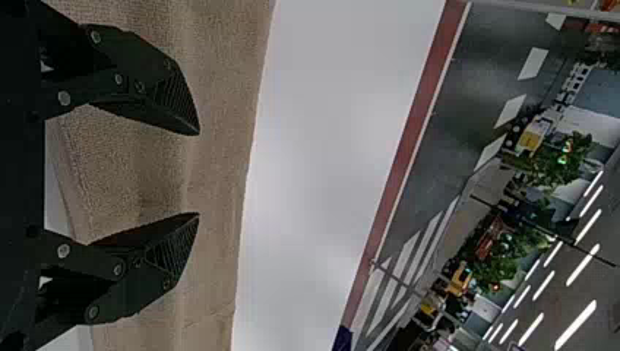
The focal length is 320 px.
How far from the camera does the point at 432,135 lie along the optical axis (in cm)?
348.3

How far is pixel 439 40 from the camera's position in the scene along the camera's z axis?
8.297 feet

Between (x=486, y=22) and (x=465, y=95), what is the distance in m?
0.846

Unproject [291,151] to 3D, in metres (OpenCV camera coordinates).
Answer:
(-0.024, -0.029, 0.404)

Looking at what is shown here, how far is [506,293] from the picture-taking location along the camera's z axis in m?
10.015

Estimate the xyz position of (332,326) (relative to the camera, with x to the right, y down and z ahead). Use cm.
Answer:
(6.2, 42.3, 87.3)

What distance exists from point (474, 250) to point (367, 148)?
11464mm

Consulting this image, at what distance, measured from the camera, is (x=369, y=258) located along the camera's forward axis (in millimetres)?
3787

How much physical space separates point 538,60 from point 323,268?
7672 mm

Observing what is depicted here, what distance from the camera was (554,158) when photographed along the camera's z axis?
7.707 m

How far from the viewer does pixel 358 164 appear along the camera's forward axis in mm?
554

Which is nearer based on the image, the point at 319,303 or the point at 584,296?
the point at 319,303

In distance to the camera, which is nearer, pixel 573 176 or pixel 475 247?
pixel 573 176

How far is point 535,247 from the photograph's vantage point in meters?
10.178

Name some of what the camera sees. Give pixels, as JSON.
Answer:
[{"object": "towel", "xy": [220, 182]}]

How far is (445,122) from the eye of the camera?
3.616 m

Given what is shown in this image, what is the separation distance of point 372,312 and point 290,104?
5572 mm

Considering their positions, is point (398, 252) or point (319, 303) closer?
point (319, 303)
